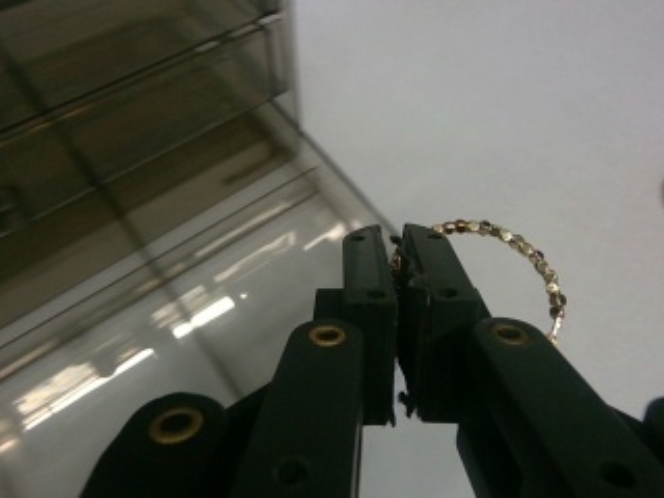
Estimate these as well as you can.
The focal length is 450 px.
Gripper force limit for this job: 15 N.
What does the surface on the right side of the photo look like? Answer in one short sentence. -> It is a plain, pale grey or white surface.
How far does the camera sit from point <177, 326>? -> Point <177, 326> has a depth from the camera of 171 mm.
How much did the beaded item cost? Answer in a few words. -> Can't tell from the photo.
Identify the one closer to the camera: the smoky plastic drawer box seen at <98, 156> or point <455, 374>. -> The nearer to the camera, of the smoky plastic drawer box seen at <98, 156> and point <455, 374>, is point <455, 374>.
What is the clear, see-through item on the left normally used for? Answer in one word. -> Storage
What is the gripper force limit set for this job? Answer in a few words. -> 15 N
